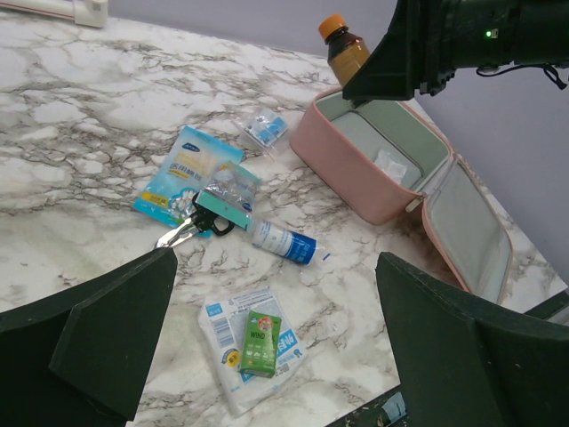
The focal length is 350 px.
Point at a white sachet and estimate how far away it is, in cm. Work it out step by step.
Pixel: (226, 344)
Opposite edges: (236, 295), (273, 393)
Apparent span = sqrt((273 - 236)^2 + (393 - 295)^2) = 105 px
True span ≈ 10.4 cm
Depth = focal length * true span / apparent span = 350 * 10.4 / 105 = 34.7 cm
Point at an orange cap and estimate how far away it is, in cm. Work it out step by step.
Pixel: (332, 27)
Opposite edges: (320, 35), (343, 19)
Apparent span = sqrt((343 - 320)^2 + (35 - 19)^2) = 28 px
True span ≈ 2.9 cm
Depth = focal length * true span / apparent span = 350 * 2.9 / 28 = 36.2 cm
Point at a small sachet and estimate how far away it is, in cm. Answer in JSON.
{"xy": [265, 129], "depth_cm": 58.0}
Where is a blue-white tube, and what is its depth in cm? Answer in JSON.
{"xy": [283, 241], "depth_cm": 43.4}
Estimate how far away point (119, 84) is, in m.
0.518
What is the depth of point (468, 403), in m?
0.074
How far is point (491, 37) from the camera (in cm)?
28.6
